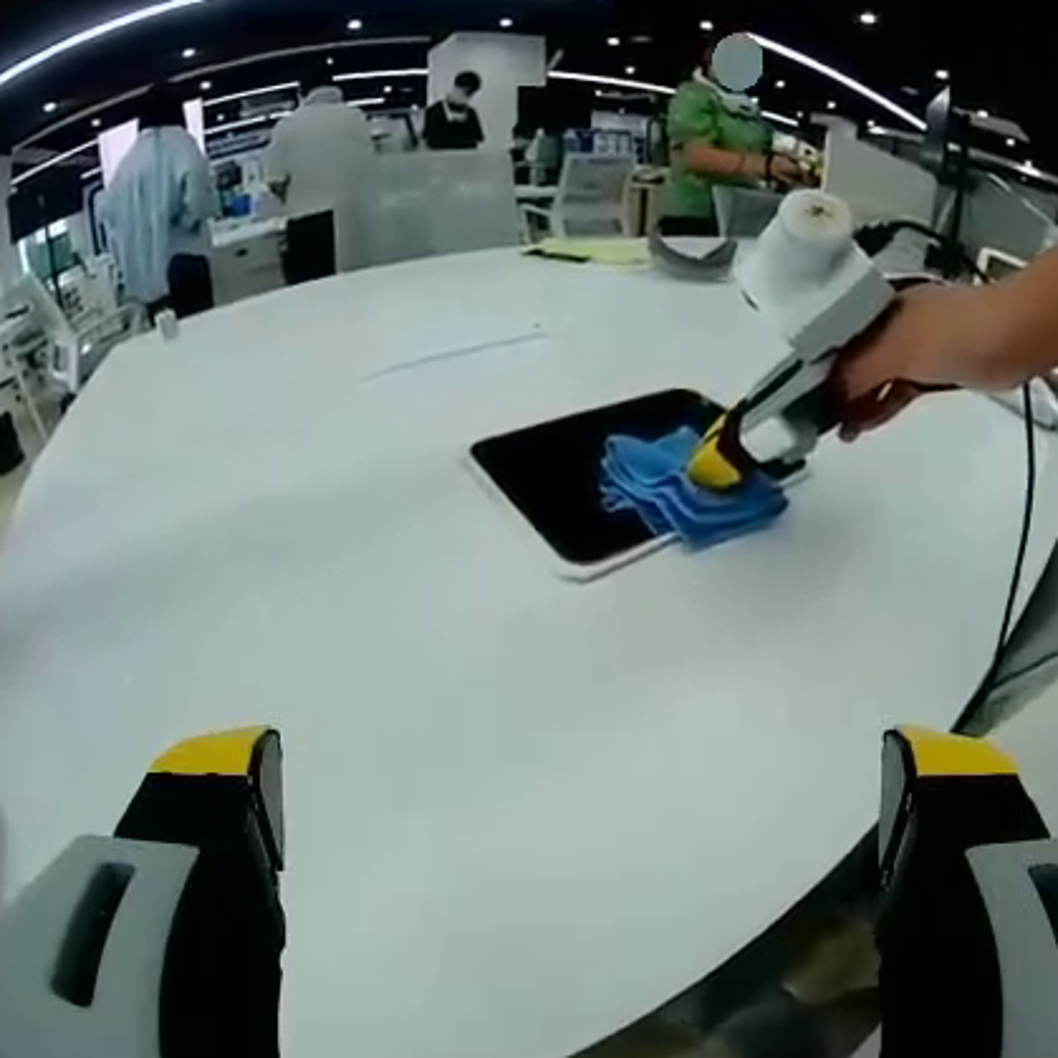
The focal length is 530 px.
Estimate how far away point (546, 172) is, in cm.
384.8
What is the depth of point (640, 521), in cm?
35.1
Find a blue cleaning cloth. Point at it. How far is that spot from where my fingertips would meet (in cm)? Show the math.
Where the fingertips would meet: pixel (556, 708), depth ≈ 12.4 cm
Blue cleaning cloth: pixel (645, 470), depth ≈ 36.9 cm
Forward = object depth - fingertip depth = 36.9 - 12.4 = 24.5 cm
Right of the fingertips ≈ 5.7 cm
Down from the fingertips ≈ -7.3 cm
Distance = sqrt(forward^2 + right^2 + down^2) = sqrt(24.5^2 + 5.7^2 + (-7.3)^2) = 26.2 cm
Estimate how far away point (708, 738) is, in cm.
22.9
